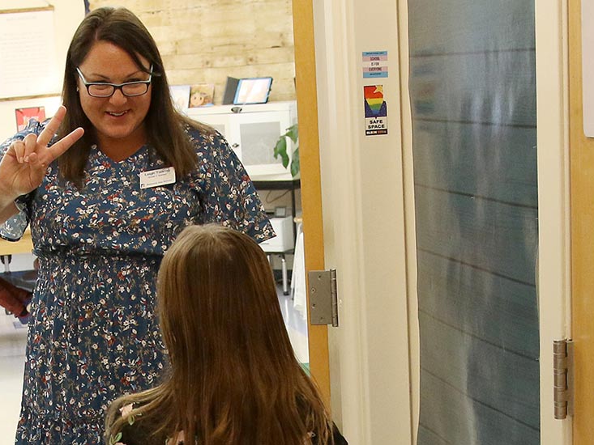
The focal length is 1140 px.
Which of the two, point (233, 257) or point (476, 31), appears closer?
point (233, 257)

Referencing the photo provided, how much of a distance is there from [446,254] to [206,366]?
0.66 m

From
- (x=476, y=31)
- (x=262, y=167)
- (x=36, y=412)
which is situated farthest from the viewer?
(x=262, y=167)

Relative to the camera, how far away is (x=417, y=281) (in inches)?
88.1

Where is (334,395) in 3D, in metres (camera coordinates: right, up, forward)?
(0.08, -0.37, 2.41)

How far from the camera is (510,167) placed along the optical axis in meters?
1.78

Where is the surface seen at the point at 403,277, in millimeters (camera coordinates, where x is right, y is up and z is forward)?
(209, -109, 2256)

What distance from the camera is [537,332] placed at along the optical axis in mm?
1755

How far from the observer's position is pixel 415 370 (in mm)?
2306

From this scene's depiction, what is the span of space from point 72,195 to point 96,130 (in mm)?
154

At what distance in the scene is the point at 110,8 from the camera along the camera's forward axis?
7.28 feet

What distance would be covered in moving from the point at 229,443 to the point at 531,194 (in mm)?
581

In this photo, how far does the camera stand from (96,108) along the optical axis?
2141 mm

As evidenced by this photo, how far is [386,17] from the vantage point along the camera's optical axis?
2151 mm

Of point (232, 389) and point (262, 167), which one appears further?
point (262, 167)

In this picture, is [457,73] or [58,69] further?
[58,69]

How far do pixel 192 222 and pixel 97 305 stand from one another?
0.24m

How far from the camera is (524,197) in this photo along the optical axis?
1.75 meters

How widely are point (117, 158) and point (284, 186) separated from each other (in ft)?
17.4

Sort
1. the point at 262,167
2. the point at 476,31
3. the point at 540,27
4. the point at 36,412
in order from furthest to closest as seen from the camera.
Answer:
the point at 262,167, the point at 36,412, the point at 476,31, the point at 540,27

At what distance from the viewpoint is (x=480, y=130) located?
1884 millimetres

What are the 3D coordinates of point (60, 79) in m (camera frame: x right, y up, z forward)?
(-1.69, 1.02, 8.04)

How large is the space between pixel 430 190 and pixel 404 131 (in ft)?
0.47
